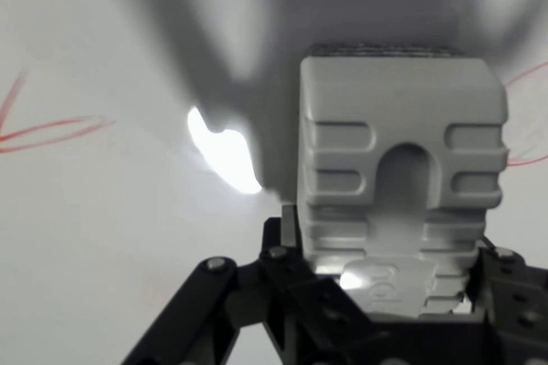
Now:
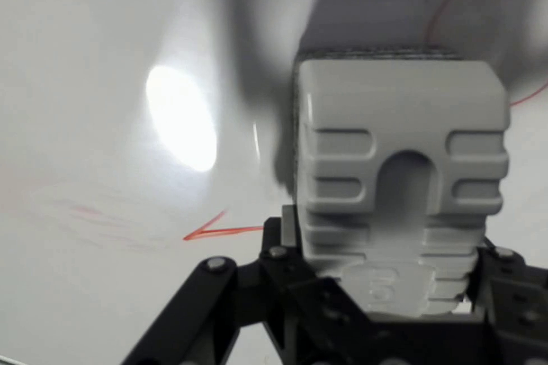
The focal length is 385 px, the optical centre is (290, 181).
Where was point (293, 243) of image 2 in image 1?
on the gripper
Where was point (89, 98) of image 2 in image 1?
[224, 218]
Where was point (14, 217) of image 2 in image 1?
hidden
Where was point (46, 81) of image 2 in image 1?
[194, 213]
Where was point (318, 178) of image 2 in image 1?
moved
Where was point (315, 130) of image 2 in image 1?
moved
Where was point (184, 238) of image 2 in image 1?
hidden
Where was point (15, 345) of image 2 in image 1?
out of view
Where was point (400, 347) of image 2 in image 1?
on the gripper
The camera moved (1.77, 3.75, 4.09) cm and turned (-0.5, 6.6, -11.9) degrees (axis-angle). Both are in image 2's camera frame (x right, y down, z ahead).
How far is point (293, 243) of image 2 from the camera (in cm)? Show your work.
Same point in image 1: it moves with the camera, so can't triangulate
Depth ≈ 13.0 cm
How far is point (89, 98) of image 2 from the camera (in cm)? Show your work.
Same point in image 1: (224, 218)
Lens distortion: small
Corrected for the turn = (224, 218) rotated by (0.5, -6.6, 11.9) degrees = (171, 196)
Parallax in y = 196 − 98 = 98 px
Pixels from centre = 196 − 181 = 15 px
Depth = (focal length × move down − pixels from centre × move ahead) ÷ parallax = (385 × 3.75 − 15 × 4.09) ÷ 98 = (1443.75 − 61.35) ÷ 98 = 1382.4 ÷ 98 = 14.1 cm
